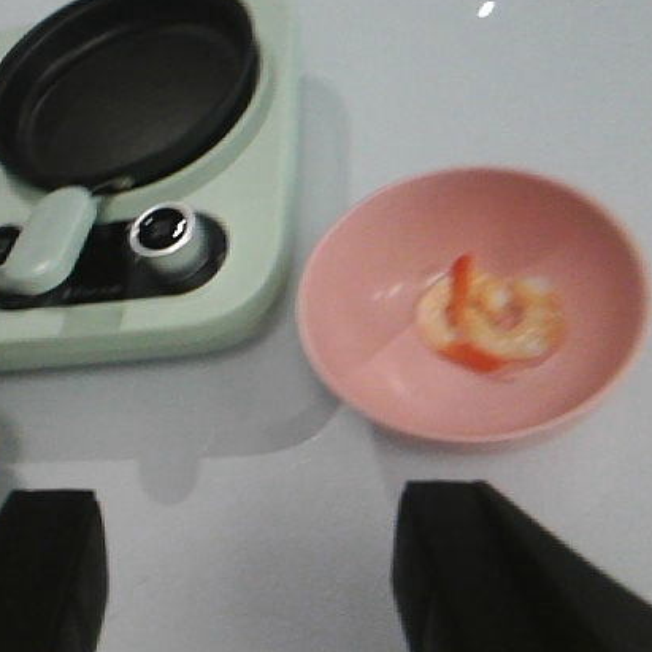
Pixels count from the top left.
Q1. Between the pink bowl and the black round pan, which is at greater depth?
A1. black round pan

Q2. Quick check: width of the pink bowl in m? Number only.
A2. 0.131

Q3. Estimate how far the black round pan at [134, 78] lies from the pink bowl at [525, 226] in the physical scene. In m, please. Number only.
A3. 0.240

